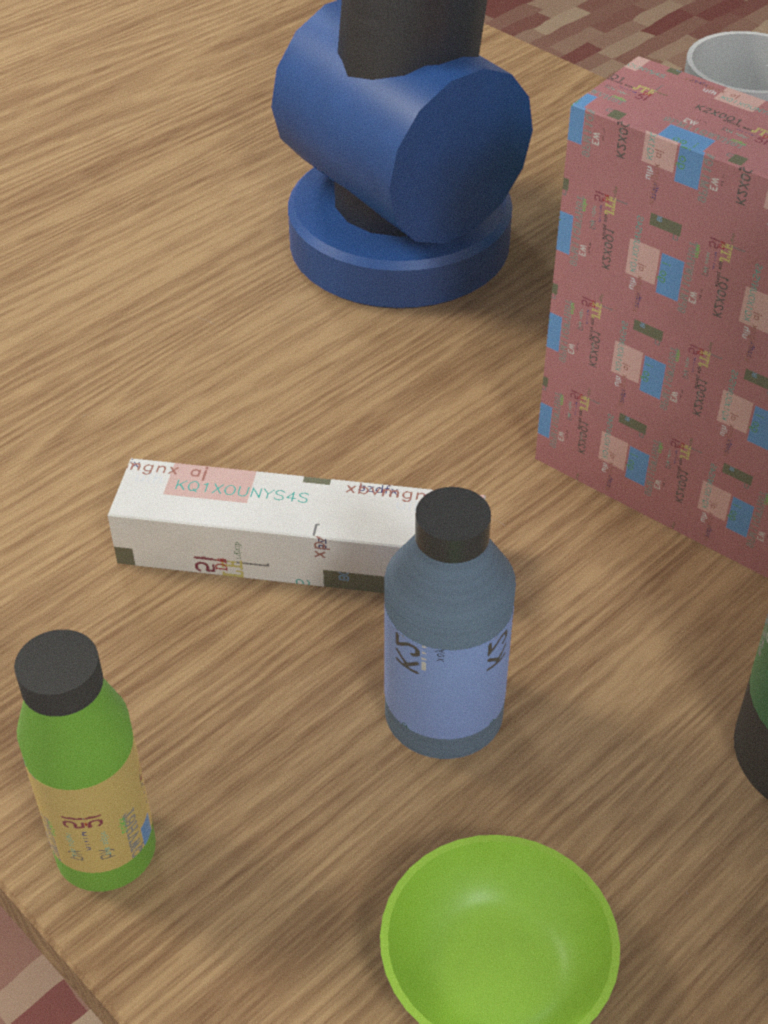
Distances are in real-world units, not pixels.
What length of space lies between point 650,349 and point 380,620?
0.183m

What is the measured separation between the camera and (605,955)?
0.540 m

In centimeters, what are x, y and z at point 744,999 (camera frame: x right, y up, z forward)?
(14.0, -19.0, 55.0)

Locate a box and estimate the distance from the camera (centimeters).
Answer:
(260,524), 68.1 centimeters

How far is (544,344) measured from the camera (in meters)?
0.835

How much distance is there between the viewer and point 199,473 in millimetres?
706

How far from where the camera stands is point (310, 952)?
0.564 meters

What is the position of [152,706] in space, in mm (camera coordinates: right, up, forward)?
(-106, -89, 649)

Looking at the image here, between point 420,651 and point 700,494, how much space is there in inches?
7.77

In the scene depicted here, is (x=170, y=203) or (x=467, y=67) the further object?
(x=170, y=203)

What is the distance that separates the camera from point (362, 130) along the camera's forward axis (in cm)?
79.0

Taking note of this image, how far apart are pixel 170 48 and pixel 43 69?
0.323 feet

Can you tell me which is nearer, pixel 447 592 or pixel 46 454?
pixel 447 592

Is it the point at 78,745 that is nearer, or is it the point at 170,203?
the point at 78,745

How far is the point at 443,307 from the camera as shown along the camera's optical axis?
860 mm

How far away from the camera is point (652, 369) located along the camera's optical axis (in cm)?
67.3

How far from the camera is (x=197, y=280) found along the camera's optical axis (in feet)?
2.888

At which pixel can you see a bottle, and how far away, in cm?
(448, 628), 56.5 cm

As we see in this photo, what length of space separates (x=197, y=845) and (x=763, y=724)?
0.244 meters
